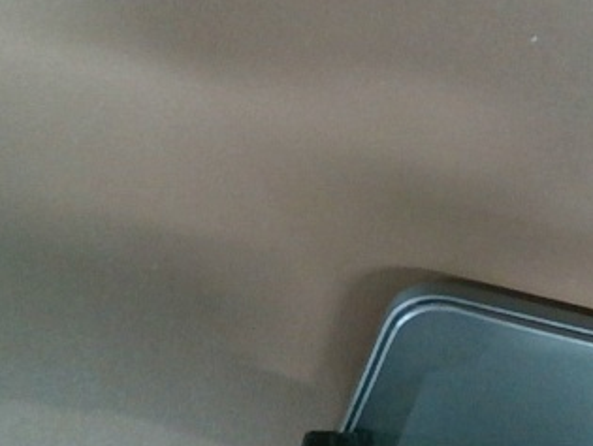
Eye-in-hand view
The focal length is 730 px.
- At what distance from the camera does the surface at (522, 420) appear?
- Roughly 6.2 in
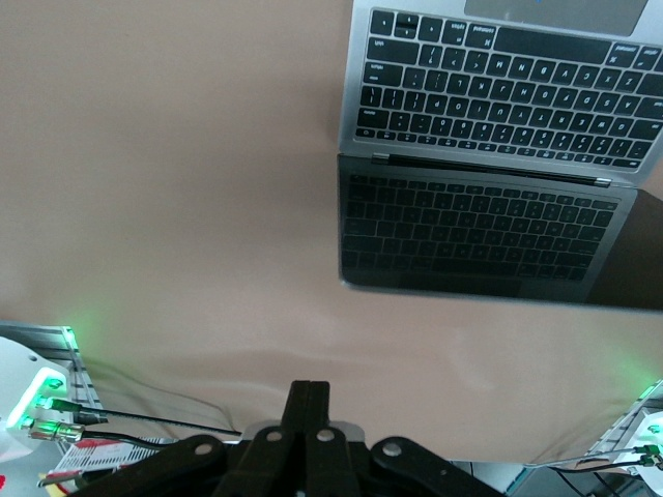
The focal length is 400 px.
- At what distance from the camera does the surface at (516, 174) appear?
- Roughly 15.1 in
